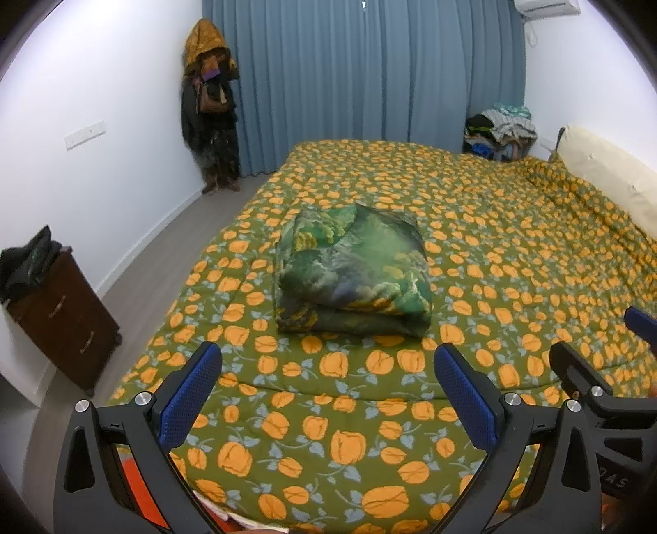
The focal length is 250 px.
Seen from the camera, the wide bed at 513,230 lies at a depth of 0.726 m.
From the viewpoint of this photo, the folded green garment at 353,266 is 0.397 m away.
In this image, the depth of the surface at 446,299 is roughly 0.488 m.
Of the surface at 266,166 and the surface at 250,270, the one in front from the camera's view is the surface at 250,270.
